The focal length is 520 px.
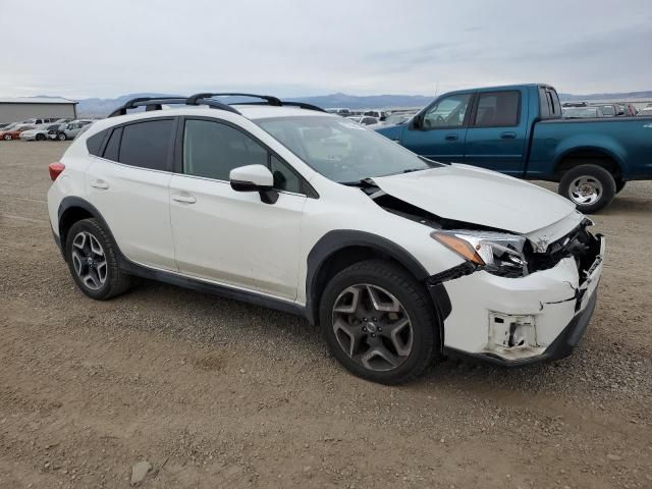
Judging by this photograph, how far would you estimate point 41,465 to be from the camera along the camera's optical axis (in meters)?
2.53

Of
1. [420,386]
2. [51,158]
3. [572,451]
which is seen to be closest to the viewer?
[572,451]

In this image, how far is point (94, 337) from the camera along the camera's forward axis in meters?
3.90

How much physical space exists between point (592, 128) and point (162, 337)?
273 inches

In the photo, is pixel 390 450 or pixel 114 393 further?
pixel 114 393

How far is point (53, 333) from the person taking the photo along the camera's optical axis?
397 centimetres

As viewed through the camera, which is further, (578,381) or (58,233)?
(58,233)

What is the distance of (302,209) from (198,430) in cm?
140

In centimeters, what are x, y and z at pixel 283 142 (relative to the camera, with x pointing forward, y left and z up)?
(347, 28, 69)

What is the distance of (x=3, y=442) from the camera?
106 inches

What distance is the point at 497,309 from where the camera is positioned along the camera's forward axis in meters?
2.62

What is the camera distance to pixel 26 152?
81.0ft

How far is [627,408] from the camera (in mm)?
2883

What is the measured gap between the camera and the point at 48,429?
280 centimetres

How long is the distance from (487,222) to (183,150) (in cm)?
228

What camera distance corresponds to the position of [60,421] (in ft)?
9.43

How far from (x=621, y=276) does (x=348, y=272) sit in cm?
332

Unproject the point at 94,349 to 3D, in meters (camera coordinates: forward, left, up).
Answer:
(3.71, 1.66, -0.76)

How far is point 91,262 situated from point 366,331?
2.73 m

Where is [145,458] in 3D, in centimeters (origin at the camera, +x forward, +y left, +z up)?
(256, 90, -106)

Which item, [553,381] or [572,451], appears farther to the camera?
[553,381]

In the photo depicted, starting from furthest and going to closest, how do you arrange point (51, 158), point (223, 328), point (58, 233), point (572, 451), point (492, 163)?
point (51, 158) > point (492, 163) > point (58, 233) > point (223, 328) > point (572, 451)

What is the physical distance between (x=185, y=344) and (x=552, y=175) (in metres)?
6.74
